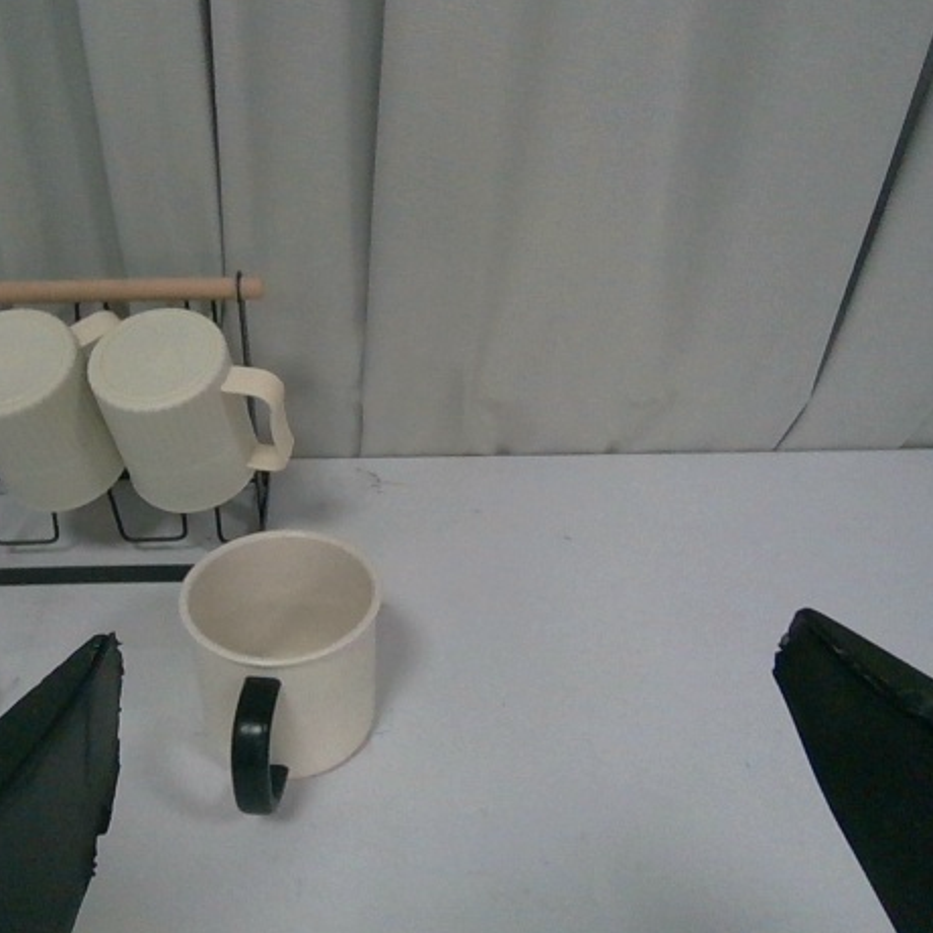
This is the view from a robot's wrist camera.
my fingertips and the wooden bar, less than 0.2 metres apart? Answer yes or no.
no
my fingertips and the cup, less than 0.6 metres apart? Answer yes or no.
yes
